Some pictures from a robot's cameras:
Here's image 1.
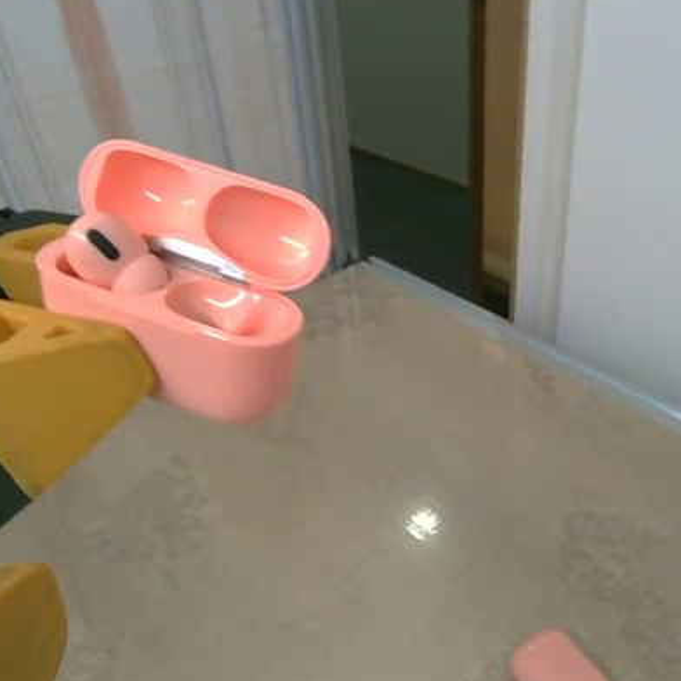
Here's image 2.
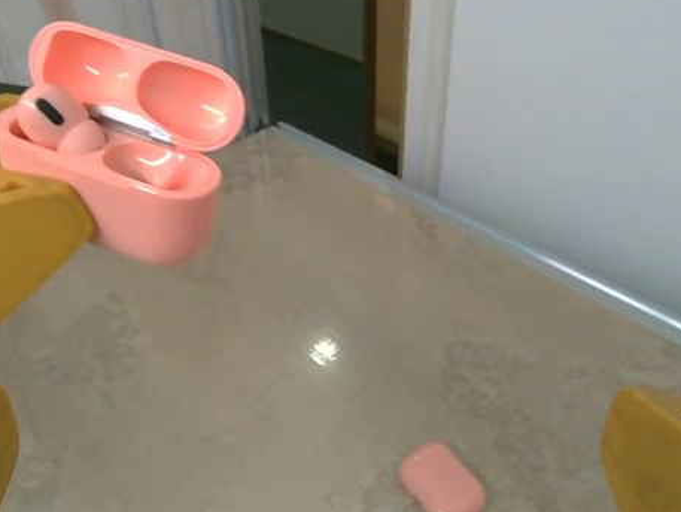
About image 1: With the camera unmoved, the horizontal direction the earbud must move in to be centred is right.
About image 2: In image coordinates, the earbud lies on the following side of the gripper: left.
